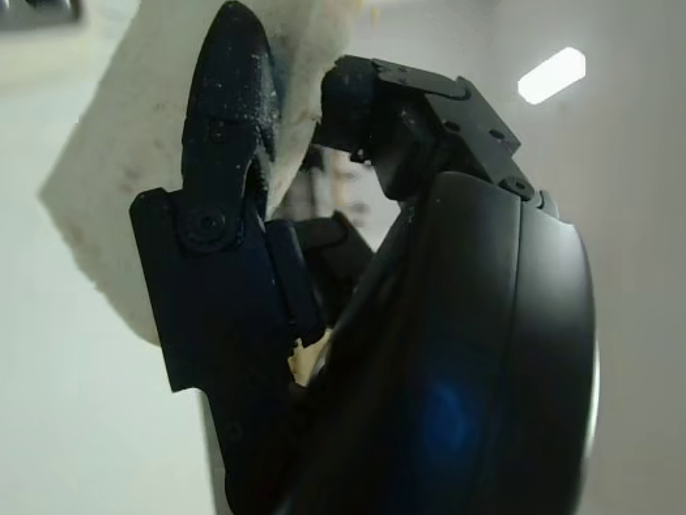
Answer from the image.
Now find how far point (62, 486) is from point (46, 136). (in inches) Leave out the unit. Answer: 13.4
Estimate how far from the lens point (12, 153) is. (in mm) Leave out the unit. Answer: 323
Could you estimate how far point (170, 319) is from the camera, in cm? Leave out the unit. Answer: 7.1
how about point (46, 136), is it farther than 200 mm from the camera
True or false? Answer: true
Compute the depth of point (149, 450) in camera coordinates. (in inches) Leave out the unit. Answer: 19.7
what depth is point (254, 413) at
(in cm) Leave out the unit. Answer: 6.9
